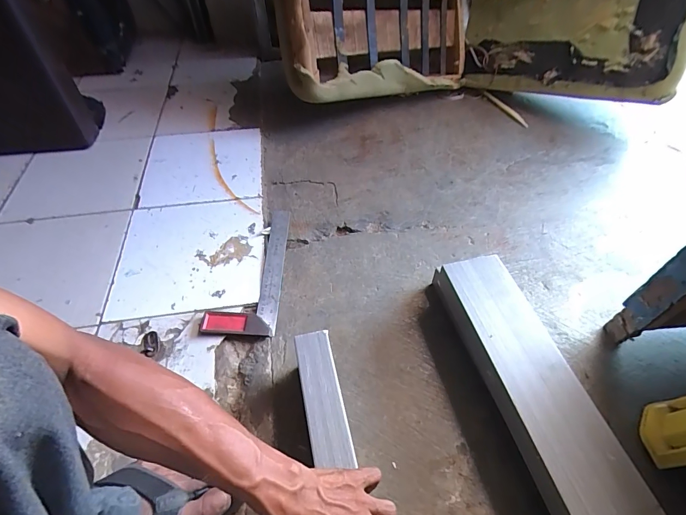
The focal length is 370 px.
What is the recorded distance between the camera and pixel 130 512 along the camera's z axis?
41.7 cm

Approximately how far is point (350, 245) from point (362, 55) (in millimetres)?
572

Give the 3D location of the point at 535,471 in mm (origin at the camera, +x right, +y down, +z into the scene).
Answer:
(233, 259, 443)

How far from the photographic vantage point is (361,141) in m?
1.05

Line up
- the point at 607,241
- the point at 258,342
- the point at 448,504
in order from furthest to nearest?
the point at 607,241 → the point at 258,342 → the point at 448,504

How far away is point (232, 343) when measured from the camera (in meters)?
0.63

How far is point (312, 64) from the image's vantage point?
0.92m

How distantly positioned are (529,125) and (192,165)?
0.98 meters

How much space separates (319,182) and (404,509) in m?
0.68

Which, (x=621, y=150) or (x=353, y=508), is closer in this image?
(x=353, y=508)

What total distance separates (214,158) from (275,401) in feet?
2.09

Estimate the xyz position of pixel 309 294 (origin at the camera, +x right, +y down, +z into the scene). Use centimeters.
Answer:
(-6.4, 7.2, 70.1)

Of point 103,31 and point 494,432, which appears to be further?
point 103,31

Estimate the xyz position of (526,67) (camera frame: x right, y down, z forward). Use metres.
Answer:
(0.550, -0.568, 1.095)

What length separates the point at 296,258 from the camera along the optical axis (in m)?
0.76

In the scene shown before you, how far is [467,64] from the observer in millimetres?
1248

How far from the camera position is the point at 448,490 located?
19.70 inches

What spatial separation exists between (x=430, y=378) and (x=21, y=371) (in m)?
0.53

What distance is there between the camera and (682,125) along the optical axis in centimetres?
98.5

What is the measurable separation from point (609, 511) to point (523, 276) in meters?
0.41

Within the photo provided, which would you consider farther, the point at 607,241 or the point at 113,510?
the point at 607,241

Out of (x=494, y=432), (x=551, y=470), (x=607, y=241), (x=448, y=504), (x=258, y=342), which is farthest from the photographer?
(x=607, y=241)

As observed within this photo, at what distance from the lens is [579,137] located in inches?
40.99
